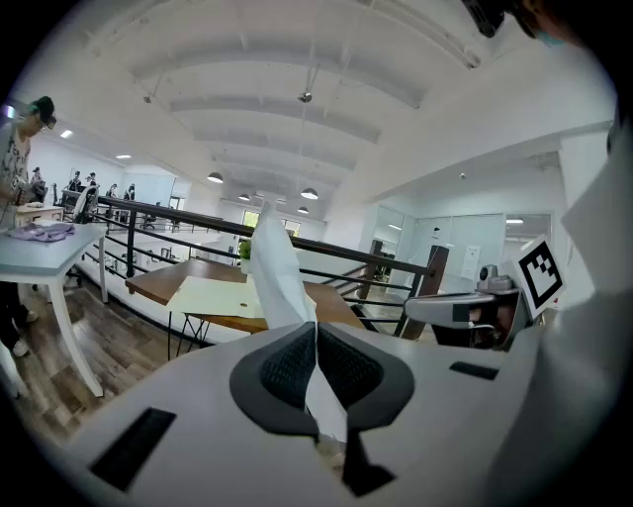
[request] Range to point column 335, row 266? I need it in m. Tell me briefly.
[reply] Depth: 2.7 m.
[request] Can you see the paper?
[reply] yes
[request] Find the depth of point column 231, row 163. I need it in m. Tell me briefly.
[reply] 4.5 m, roughly.
